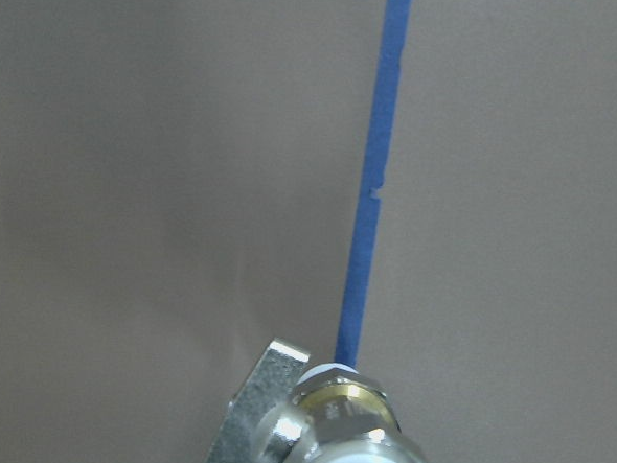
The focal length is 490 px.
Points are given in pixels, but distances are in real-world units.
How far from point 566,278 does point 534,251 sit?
0.019 meters

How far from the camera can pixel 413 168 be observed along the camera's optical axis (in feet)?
0.674

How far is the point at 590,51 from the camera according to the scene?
0.201 meters

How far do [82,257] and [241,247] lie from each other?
6.7cm

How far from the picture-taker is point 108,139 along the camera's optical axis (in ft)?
0.666

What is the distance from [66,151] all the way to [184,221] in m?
0.056

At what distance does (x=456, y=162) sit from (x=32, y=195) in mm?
178

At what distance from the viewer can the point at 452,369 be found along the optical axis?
214 millimetres

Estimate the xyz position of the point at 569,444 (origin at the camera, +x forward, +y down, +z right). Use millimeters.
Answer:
(217, 98, 119)

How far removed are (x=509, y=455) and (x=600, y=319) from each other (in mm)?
74

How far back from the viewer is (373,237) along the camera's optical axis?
0.682 ft

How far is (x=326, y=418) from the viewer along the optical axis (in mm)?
141

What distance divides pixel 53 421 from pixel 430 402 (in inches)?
6.55

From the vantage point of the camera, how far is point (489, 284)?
0.210 meters

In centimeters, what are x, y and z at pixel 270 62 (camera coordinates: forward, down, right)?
(20.1, -7.0, -1.6)

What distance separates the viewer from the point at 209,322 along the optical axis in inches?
8.29

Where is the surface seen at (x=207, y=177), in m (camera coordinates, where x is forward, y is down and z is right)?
(0.205, -0.023, -0.042)

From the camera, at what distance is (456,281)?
0.210 metres
